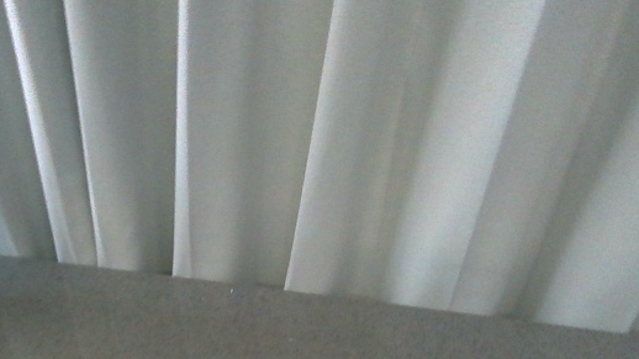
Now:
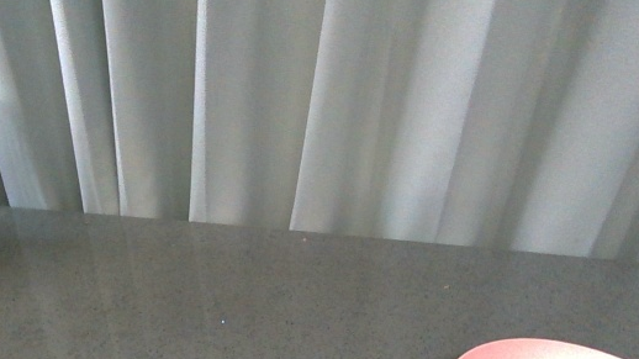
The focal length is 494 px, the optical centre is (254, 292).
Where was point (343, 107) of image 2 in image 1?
[346, 161]
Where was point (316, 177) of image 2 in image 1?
[314, 235]
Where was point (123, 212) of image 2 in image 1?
[101, 264]
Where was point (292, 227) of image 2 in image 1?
[288, 287]
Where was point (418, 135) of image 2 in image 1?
[433, 193]
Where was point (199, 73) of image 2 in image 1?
[180, 119]
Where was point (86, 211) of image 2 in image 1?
[61, 261]
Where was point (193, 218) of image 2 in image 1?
[177, 274]
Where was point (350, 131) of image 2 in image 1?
[355, 186]
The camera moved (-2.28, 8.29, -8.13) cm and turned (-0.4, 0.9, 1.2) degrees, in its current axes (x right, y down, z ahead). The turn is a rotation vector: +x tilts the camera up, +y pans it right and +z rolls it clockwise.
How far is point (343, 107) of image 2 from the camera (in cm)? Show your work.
In image 1: (346, 161)
Lens distortion: small
Corrected for the turn = (346, 161) rotated by (0.4, -0.9, -1.2) degrees = (335, 156)
Disparity in y = 156 − 107 = 49 px
Pixels from centre = 156 − 292 = -136 px
Depth = (focal length × move down − pixels from centre × move ahead) ÷ disparity = (494 × 8.29 − (-136) × (-8.13)) ÷ 49 = (4095.26 − 1105.68) ÷ 49 = 2989.58 ÷ 49 = 61.0 cm
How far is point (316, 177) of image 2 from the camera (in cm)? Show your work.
In image 1: (314, 235)
Lens distortion: small
Corrected for the turn = (314, 235) rotated by (0.4, -0.9, -1.2) degrees = (305, 230)
Disparity in y = 230 − 177 = 53 px
Pixels from centre = 230 − 292 = -62 px
Depth = (focal length × move down − pixels from centre × move ahead) ÷ disparity = (494 × 8.29 − (-62) × (-8.13)) ÷ 53 = (4095.26 − 504.06) ÷ 53 = 3591.2 ÷ 53 = 67.8 cm
